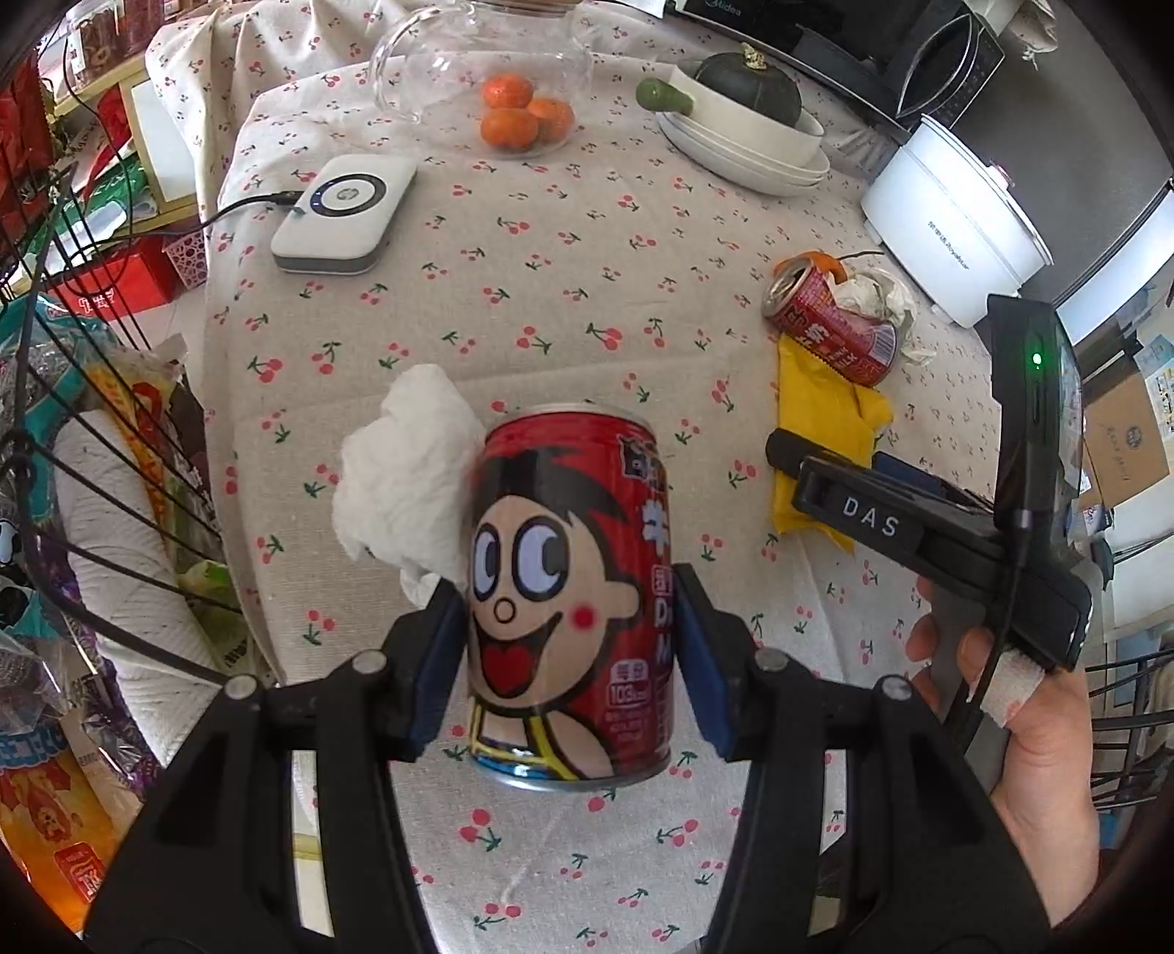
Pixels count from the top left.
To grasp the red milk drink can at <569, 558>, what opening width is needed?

Roughly 46 millimeters

